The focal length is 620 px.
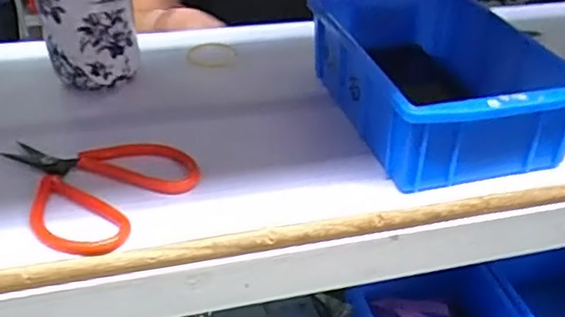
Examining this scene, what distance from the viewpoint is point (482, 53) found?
19.19 inches

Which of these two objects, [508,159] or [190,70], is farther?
[190,70]

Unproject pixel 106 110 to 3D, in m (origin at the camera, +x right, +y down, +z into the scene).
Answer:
(-0.130, -0.036, 0.477)

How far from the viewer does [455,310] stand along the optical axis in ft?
1.90

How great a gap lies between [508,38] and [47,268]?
34.4 centimetres

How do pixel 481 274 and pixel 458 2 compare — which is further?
pixel 481 274

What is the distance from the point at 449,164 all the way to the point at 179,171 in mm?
167

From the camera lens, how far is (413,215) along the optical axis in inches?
14.76

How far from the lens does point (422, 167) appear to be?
371 millimetres

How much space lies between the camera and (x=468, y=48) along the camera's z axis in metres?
0.50

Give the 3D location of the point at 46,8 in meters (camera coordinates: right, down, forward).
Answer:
(-0.164, -0.104, 0.453)

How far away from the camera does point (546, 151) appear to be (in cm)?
39.4

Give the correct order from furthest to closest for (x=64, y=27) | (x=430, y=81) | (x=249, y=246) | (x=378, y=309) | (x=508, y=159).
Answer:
(x=378, y=309)
(x=430, y=81)
(x=64, y=27)
(x=508, y=159)
(x=249, y=246)

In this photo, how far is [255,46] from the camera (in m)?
0.56

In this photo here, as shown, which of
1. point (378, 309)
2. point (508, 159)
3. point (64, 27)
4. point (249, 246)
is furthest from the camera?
point (378, 309)

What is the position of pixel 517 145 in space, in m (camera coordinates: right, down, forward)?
(0.148, -0.009, 0.386)

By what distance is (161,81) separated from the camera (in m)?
0.51

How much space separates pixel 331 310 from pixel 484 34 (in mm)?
289

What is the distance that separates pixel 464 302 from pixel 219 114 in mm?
292

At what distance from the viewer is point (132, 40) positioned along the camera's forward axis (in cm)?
48.7

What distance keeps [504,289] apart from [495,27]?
229 mm

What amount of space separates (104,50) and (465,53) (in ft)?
0.93

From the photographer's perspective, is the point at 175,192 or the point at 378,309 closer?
the point at 175,192
